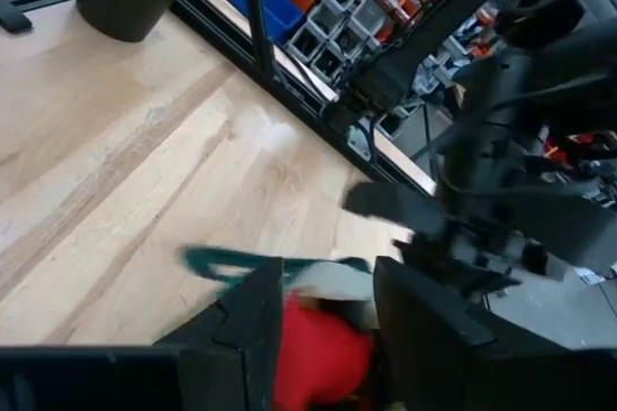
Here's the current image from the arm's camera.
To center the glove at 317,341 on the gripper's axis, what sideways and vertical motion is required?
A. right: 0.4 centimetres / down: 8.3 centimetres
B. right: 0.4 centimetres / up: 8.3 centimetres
A.
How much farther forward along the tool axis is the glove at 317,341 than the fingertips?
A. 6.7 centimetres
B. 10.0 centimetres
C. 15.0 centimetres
A.
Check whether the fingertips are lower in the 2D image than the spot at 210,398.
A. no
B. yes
A.
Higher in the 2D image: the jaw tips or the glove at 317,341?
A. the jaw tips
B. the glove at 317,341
A.
